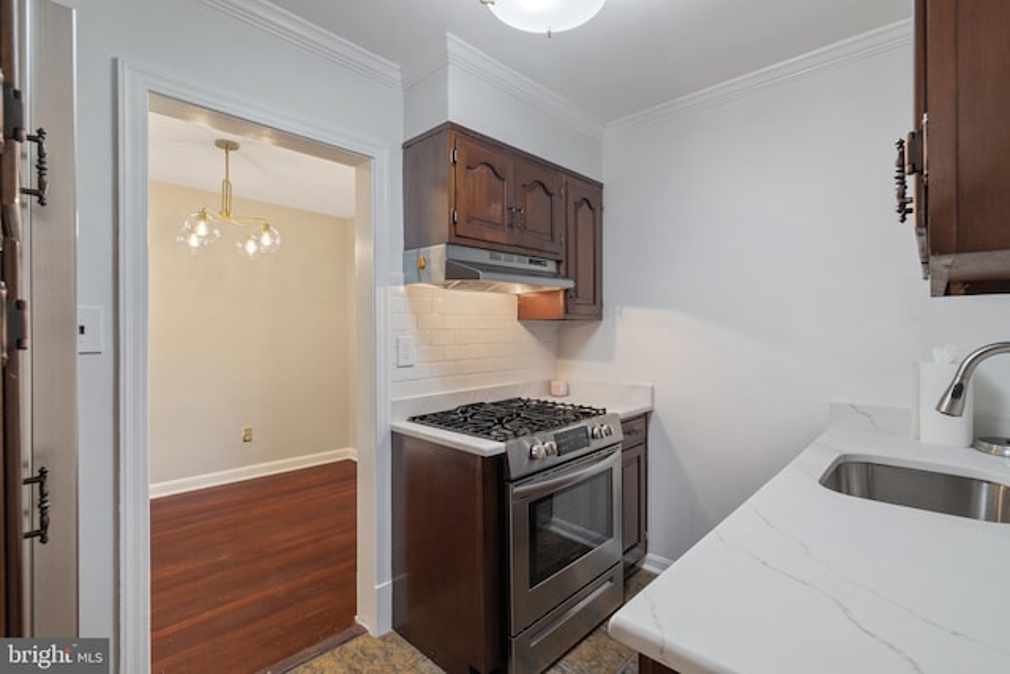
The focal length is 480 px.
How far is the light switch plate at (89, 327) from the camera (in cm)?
143.6
